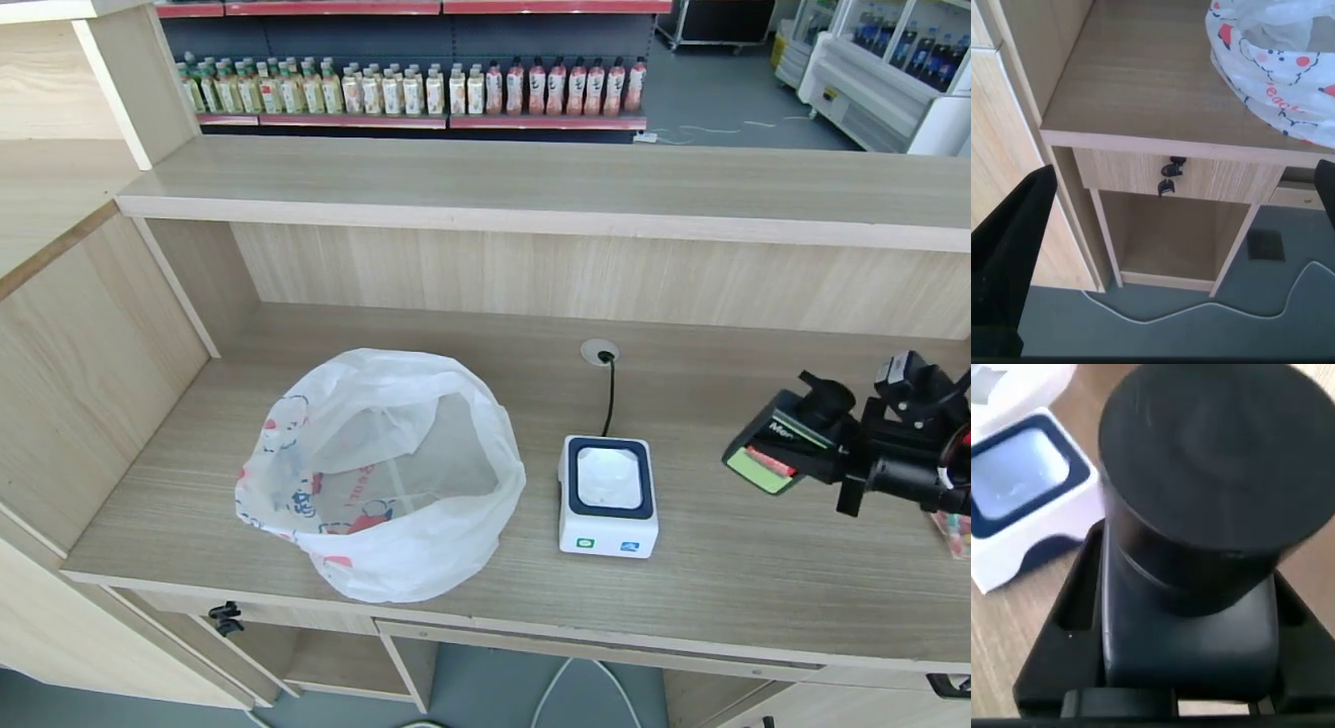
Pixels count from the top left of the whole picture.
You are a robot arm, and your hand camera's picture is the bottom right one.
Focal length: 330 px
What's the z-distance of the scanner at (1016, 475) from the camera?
22.5 centimetres.
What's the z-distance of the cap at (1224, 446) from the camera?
4.7 centimetres.
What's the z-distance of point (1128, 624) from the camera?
6.9 centimetres.
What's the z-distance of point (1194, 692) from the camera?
7.1 centimetres.
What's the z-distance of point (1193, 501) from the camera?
4.4 centimetres.
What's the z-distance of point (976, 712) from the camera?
19.9 centimetres.
